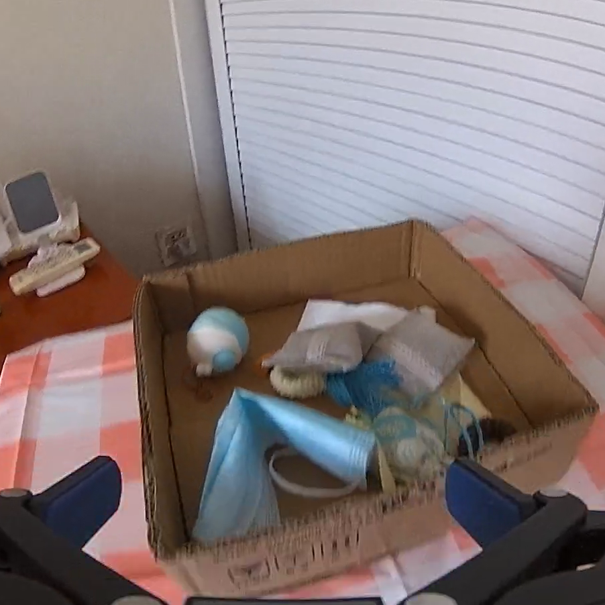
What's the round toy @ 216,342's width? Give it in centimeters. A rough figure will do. Approx. 5 cm.
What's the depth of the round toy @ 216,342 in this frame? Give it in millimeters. Approx. 348 mm.
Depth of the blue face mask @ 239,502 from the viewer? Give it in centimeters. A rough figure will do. Approx. 25 cm.
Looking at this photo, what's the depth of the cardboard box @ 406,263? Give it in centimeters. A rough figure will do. Approx. 45 cm.
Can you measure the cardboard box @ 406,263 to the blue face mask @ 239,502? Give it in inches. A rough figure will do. Approx. 11 in.
